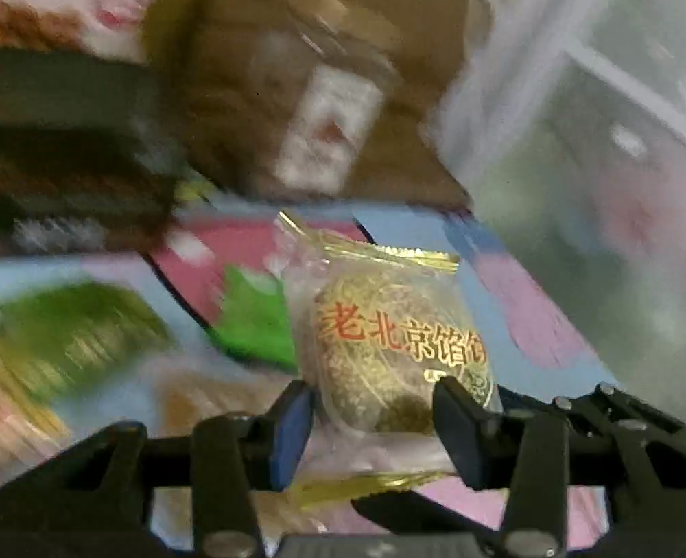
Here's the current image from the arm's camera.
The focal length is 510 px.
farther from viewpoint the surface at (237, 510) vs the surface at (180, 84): surface at (180, 84)
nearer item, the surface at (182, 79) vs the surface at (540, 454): surface at (540, 454)
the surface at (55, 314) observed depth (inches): 8.9
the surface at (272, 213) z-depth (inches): 15.9
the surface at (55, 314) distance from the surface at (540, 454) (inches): 9.0
